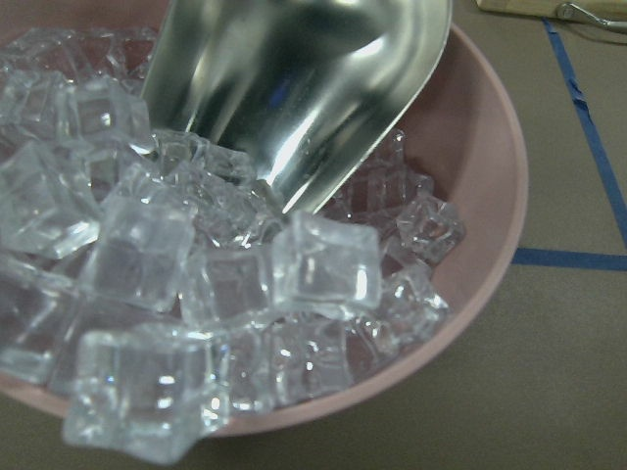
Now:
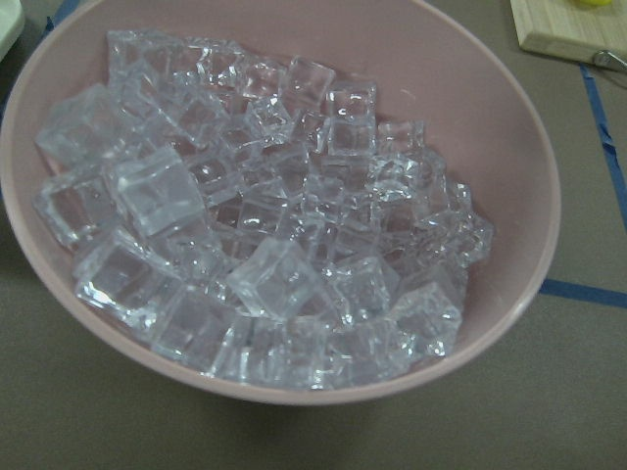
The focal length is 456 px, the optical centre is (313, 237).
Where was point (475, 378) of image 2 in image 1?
[457, 363]
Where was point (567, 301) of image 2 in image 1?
[549, 269]
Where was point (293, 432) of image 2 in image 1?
[262, 444]
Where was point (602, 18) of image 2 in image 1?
out of view
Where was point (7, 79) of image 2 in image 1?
out of view
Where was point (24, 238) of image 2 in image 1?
out of view
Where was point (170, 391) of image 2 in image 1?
hidden
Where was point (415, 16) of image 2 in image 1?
out of view
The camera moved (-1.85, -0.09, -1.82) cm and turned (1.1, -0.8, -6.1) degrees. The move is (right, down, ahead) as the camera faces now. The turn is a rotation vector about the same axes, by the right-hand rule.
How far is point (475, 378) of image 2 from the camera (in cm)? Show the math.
In image 1: (457, 363)
Lens distortion: small
Without the rotation = (457, 363) rotated by (-1.1, 0.8, 6.1) degrees = (450, 388)
Parallax in x = 450 − 475 = -25 px
Pixels from centre = 450 − 313 = 137 px
Depth = (focal length × move right − pixels from centre × move ahead) / parallax = (456 × (-1.85) − 137 × (-1.82)) / (-25) = (-843.6 − (-249.34)) / (-25) = -594.26 / (-25) = 23.8 cm
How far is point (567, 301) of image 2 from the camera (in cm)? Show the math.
In image 1: (549, 269)
Lens distortion: small
Without the rotation = (549, 269) rotated by (-1.1, 0.8, 6.1) degrees = (552, 304)
Parallax in x = 552 − 567 = -15 px
Pixels from centre = 552 − 313 = 239 px
Depth = (focal length × move right − pixels from centre × move ahead) / parallax = (456 × (-1.85) − 239 × (-1.82)) / (-15) = (-843.6 − (-434.98)) / (-15) = -408.62 / (-15) = 27.2 cm
